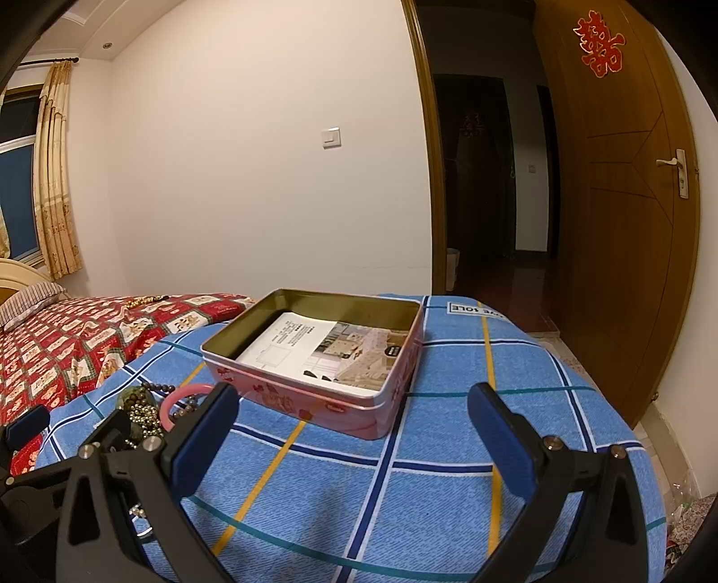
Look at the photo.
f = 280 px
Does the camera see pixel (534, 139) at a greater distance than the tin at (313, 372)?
Yes.
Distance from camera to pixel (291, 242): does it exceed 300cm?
No.
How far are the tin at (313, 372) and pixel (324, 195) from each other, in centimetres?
115.5cm.
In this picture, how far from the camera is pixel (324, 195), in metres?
1.256m.
